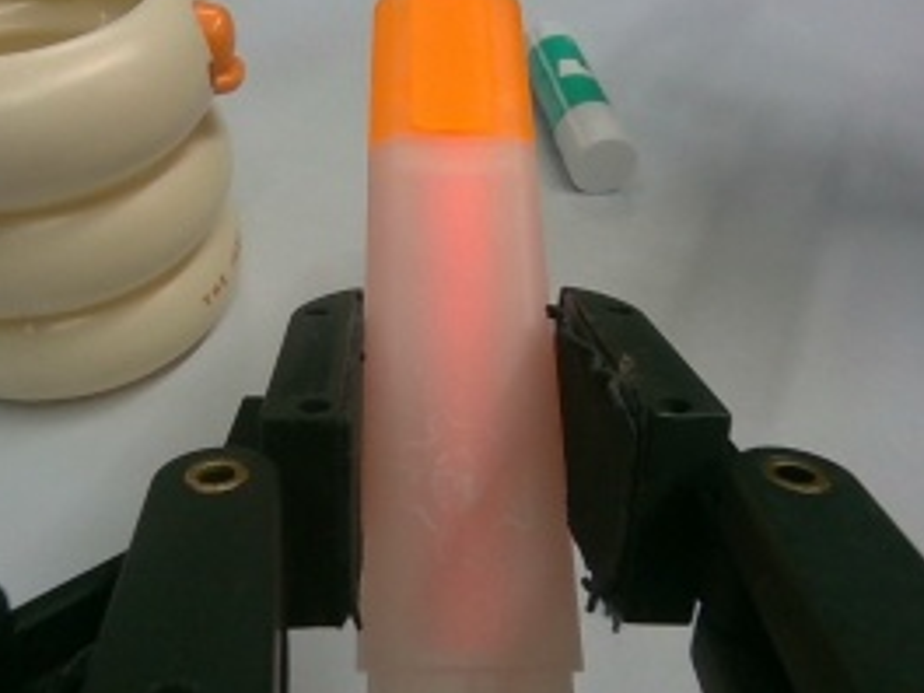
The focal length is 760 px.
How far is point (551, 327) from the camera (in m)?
0.091
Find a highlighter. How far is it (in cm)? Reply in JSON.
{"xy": [467, 645], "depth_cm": 8.0}
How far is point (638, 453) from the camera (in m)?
0.072
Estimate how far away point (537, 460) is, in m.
0.084
